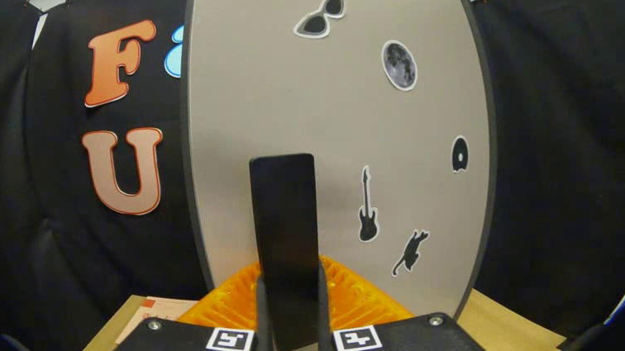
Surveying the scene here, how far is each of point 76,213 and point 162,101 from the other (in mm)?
565

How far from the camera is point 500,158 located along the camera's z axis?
0.781 metres

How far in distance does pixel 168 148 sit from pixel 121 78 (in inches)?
12.25

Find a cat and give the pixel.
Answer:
[410, 252]

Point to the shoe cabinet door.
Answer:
(335,111)

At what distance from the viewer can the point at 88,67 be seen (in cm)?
60.0

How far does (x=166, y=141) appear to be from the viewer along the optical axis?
681 mm

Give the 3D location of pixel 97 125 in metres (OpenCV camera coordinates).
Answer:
(-0.678, -0.161, 0.644)

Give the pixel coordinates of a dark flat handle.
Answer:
(285, 244)

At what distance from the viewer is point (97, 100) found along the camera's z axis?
2.071 feet

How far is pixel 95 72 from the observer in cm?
61.0

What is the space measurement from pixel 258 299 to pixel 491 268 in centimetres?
106.5

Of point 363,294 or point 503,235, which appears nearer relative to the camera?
point 363,294

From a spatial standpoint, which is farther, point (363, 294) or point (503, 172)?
point (503, 172)

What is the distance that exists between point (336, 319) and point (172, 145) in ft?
2.413

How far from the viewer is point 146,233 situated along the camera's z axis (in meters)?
0.720

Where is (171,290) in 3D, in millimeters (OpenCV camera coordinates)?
(-458, 462, 749)

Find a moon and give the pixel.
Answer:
[398, 64]

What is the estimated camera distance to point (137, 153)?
2.216 feet

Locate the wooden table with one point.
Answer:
[509, 334]

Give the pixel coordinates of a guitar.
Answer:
(366, 212)

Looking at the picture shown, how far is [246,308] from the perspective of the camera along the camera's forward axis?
96mm

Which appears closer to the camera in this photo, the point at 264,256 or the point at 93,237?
the point at 264,256
